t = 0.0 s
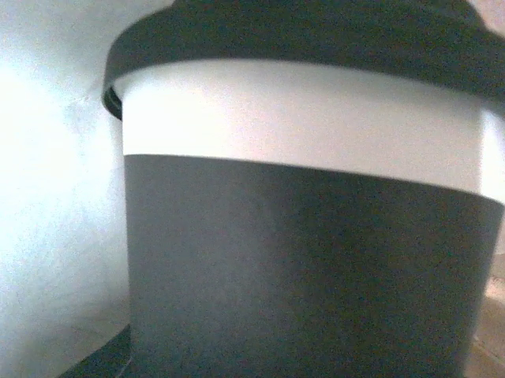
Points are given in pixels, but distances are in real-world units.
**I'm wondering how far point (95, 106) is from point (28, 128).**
0.025 m.

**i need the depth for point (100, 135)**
0.123 m.

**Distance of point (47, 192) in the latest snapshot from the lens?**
0.113 m.

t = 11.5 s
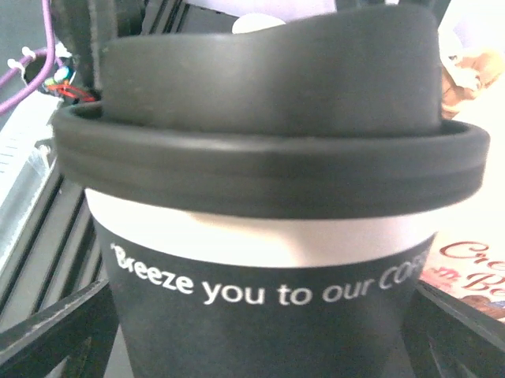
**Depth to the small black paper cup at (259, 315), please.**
0.052 m.

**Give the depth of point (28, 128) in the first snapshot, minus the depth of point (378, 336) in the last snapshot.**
0.045 m.

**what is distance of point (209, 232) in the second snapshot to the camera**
0.045 m.

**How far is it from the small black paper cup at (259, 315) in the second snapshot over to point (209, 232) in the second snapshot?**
0.018 m.

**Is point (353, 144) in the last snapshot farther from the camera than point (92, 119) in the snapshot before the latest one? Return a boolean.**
False

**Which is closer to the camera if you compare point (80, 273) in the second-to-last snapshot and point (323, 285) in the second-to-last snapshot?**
Point (323, 285) in the second-to-last snapshot.

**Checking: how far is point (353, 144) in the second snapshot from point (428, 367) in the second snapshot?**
0.072 m.

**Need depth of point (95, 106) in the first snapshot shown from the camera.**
0.121 m.

